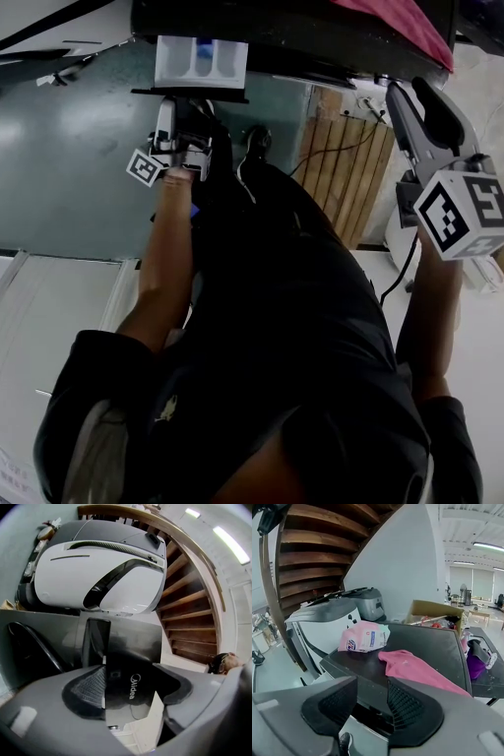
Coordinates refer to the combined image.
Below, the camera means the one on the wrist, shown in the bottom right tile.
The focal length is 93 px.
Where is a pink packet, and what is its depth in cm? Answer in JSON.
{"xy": [364, 638], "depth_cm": 37.2}
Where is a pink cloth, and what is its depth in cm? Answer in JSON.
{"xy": [417, 669], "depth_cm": 28.0}
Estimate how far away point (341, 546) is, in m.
0.991
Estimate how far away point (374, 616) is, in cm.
128.3
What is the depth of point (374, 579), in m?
1.449
